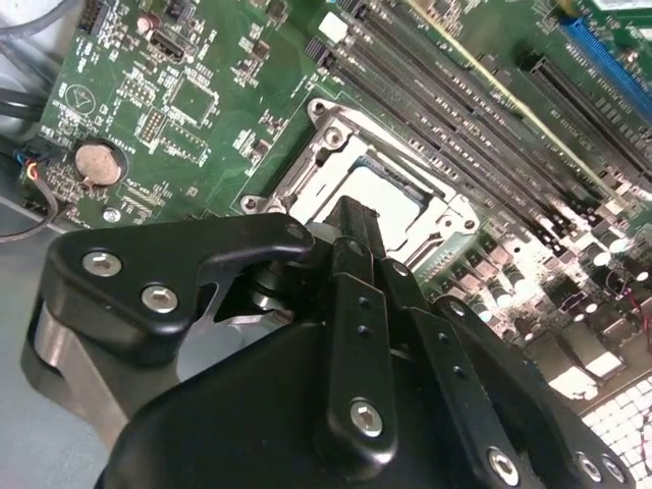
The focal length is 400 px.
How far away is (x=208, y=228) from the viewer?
0.311ft

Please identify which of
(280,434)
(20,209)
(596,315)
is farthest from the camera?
(596,315)

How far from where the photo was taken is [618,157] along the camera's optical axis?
181 millimetres

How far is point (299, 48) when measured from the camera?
166mm

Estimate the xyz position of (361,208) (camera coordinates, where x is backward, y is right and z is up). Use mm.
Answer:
(-152, 14, 13)

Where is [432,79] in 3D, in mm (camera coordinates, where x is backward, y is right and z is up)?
(-169, 45, 68)

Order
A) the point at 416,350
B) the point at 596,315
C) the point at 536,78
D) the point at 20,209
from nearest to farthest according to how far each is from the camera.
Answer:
the point at 416,350 < the point at 536,78 < the point at 20,209 < the point at 596,315

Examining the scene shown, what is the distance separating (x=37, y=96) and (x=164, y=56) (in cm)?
7.2

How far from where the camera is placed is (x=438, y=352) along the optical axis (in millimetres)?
86

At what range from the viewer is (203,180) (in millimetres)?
194

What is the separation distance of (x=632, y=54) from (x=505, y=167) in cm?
6.1

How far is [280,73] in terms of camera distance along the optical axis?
171 mm

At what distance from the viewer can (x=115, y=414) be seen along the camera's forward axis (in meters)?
0.062

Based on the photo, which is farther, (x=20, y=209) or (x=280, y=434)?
(x=20, y=209)

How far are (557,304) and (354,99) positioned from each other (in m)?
0.159

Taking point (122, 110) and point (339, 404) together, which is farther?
point (122, 110)

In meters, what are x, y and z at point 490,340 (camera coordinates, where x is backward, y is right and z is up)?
(-0.109, 0.045, -0.027)

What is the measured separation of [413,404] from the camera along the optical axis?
0.078 metres

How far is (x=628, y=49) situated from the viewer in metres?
0.144

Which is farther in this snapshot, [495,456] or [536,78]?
[536,78]

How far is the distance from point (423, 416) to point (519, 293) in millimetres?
177

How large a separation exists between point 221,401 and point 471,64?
161 millimetres

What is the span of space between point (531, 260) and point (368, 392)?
0.184 m
